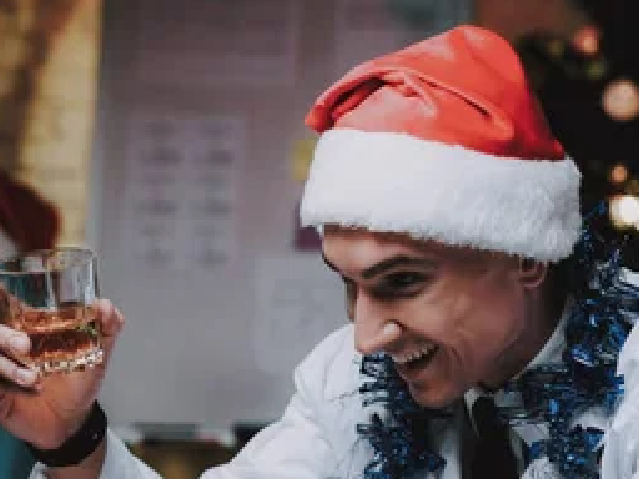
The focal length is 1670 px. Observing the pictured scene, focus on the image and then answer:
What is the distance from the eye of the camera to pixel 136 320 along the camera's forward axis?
3.78 metres

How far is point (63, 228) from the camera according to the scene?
4.46 meters

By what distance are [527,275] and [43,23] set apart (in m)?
2.89

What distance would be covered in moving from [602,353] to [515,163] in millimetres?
211

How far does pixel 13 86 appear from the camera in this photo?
172 inches

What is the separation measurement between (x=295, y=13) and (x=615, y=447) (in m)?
2.37

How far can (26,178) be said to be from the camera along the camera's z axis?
4376 millimetres

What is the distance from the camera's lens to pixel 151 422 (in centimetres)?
375

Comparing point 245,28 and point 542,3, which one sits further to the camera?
point 542,3

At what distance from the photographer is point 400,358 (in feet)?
5.44

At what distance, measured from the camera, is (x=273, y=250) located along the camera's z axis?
3.81 meters

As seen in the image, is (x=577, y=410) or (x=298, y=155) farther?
(x=298, y=155)

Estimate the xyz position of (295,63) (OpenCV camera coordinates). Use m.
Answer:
(-0.06, -0.40, 3.86)

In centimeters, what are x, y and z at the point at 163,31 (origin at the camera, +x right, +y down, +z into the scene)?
(-36, -49, 391)

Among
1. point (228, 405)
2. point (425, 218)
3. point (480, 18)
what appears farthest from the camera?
point (480, 18)

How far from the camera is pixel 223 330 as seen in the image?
3.79 metres

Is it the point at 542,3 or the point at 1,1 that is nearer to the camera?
the point at 1,1

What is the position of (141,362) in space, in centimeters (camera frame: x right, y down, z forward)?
(-41, 28, 379)

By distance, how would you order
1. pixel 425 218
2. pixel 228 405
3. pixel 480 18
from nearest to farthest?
pixel 425 218 < pixel 228 405 < pixel 480 18

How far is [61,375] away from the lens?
160 centimetres

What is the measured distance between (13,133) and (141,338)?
0.85 meters

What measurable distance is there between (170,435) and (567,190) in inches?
82.7

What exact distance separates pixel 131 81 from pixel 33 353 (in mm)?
2409
